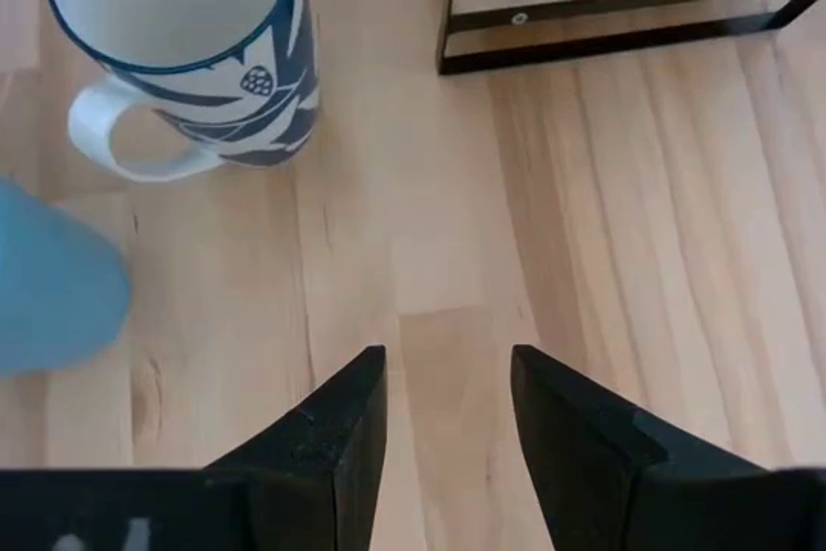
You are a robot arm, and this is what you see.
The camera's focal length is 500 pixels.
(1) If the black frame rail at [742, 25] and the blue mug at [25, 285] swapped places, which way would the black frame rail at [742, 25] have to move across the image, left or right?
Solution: left
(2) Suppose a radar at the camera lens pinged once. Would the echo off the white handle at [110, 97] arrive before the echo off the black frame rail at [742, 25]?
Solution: yes
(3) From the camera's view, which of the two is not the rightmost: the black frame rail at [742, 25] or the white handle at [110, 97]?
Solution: the white handle
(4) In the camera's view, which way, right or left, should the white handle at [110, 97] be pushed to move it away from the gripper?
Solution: left
